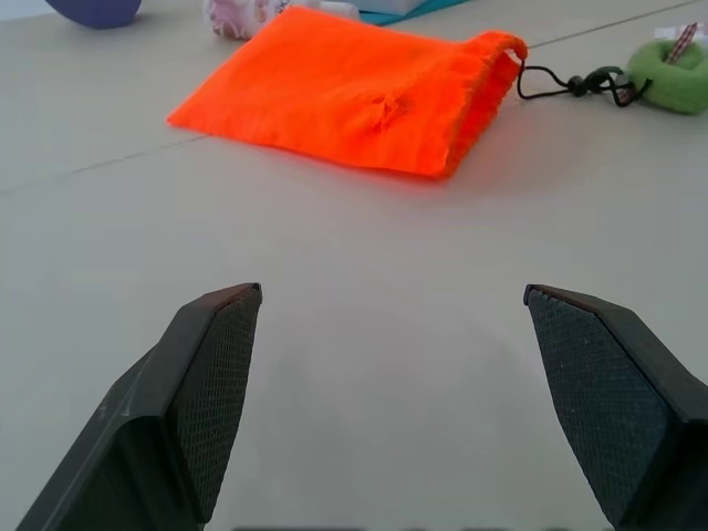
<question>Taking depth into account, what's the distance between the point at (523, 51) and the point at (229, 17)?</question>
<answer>Approximately 0.27 m.</answer>
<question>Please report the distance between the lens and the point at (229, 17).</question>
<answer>Approximately 0.38 m.</answer>
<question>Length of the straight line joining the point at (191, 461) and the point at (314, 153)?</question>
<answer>Approximately 0.20 m.</answer>
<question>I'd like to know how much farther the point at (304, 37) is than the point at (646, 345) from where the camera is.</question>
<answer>Approximately 0.23 m.</answer>
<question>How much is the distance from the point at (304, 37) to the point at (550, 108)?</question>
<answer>Approximately 0.17 m.</answer>
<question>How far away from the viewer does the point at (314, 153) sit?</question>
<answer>Approximately 0.24 m.</answer>
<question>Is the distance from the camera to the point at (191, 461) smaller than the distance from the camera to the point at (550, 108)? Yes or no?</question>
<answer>Yes.</answer>
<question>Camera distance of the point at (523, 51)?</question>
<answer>Approximately 0.24 m.</answer>
